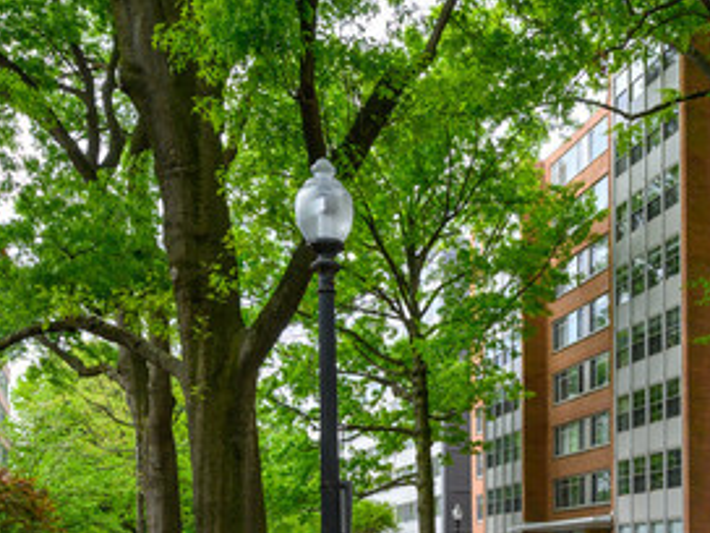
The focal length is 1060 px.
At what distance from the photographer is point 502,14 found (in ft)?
51.3

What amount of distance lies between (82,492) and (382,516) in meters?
33.0

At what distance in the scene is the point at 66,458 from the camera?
4682 centimetres

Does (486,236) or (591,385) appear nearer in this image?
(486,236)

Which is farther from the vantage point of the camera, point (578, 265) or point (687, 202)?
point (578, 265)

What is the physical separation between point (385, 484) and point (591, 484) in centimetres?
1278

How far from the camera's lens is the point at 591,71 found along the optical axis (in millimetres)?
18318

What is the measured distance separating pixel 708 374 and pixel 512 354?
323 inches

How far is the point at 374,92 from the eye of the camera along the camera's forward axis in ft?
37.2

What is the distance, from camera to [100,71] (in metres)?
21.5

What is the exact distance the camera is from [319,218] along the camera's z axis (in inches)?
332

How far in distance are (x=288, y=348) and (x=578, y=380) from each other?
2196 centimetres

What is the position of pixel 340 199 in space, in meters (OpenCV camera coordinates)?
(-0.10, -0.52, 8.55)

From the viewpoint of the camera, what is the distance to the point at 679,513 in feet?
122

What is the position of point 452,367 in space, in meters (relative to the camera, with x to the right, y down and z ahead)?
(3.09, 3.15, 32.74)

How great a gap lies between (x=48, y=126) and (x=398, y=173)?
1070 centimetres

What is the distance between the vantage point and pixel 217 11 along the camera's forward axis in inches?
392

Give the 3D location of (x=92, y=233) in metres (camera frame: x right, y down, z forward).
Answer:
(-4.16, -0.49, 17.55)

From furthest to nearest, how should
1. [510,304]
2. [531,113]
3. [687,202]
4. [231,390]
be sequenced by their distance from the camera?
[687,202], [510,304], [531,113], [231,390]

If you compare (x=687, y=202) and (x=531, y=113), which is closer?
(x=531, y=113)

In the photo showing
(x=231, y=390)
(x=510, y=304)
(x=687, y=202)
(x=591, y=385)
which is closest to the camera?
(x=231, y=390)

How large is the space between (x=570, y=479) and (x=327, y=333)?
43230 mm

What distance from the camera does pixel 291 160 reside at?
535 inches
